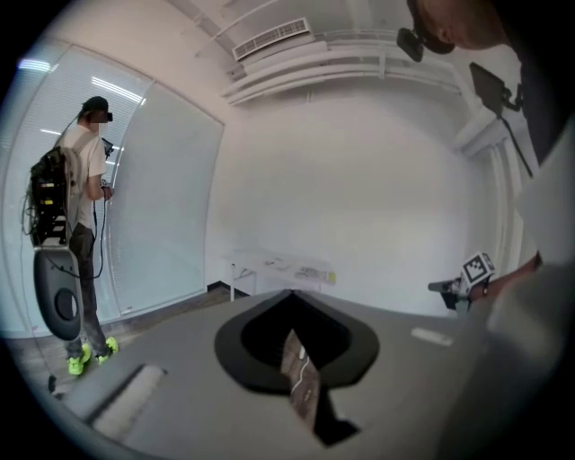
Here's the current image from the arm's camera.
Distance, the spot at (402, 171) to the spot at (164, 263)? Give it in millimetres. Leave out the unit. 2406
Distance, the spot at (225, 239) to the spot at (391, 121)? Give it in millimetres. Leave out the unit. 2270
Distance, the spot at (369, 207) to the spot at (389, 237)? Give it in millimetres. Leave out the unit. 292
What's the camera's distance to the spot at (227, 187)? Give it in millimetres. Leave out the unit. 1662
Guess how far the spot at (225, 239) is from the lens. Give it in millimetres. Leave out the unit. 1683
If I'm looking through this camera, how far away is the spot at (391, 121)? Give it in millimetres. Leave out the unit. 887
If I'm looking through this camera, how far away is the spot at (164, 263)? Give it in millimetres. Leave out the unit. 1111
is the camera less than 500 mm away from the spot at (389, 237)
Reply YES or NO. NO
